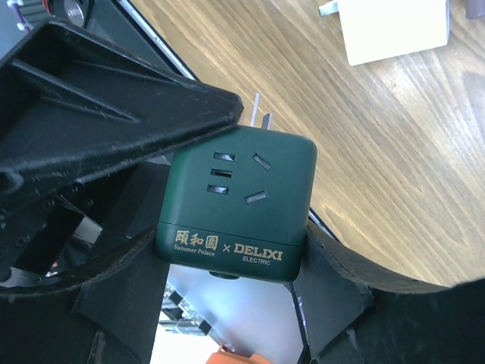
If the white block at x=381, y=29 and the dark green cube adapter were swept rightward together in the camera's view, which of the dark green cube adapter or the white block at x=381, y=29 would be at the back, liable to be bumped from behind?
the dark green cube adapter

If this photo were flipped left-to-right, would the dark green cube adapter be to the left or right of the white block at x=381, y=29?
right

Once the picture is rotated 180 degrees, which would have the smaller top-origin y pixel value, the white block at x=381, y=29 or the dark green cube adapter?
the dark green cube adapter

